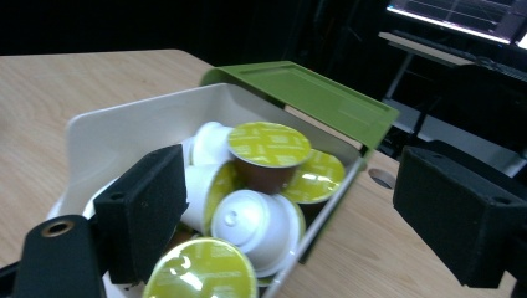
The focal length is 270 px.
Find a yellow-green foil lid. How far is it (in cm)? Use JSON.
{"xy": [267, 144], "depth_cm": 16.5}
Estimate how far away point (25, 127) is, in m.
0.290
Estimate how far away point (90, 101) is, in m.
0.368
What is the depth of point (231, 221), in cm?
14.4
